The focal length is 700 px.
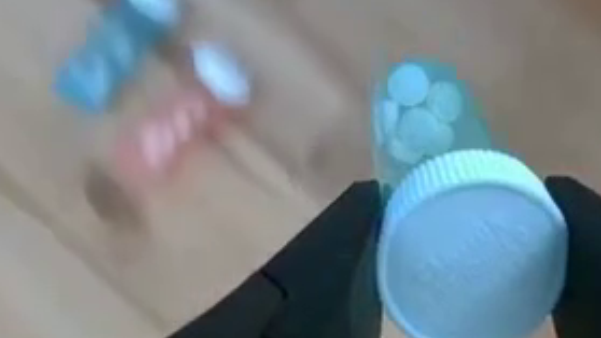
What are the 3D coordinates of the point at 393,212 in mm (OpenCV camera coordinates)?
(12, 5, 91)

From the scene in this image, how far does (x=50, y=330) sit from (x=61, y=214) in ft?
0.180

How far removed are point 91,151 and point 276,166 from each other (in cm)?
9.0

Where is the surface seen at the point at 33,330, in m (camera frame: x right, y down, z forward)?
(-0.123, 0.074, 0.359)

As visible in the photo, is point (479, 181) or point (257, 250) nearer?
point (479, 181)

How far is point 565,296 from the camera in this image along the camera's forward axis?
0.089 metres

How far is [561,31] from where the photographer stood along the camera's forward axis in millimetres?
276

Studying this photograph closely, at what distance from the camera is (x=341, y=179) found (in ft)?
1.016

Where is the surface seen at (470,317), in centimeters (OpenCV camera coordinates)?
(2.2, 1.9, 9.0)

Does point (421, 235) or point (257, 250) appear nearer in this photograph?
point (421, 235)

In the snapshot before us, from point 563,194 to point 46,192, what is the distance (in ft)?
0.979

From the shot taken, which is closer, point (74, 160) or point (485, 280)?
point (485, 280)

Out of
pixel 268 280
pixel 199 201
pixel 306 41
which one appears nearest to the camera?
pixel 268 280

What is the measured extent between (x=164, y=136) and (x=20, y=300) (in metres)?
0.107

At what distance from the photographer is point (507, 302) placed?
3.53 inches

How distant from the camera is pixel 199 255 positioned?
33.2 centimetres

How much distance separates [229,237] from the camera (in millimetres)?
327

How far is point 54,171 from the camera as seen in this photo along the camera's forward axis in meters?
0.349

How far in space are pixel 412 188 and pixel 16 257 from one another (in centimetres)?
30.8

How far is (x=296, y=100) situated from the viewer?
31.2cm

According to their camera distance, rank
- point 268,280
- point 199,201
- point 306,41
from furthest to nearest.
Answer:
point 199,201 > point 306,41 > point 268,280

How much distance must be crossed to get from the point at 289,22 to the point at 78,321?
0.563 ft

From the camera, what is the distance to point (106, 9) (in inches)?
13.14
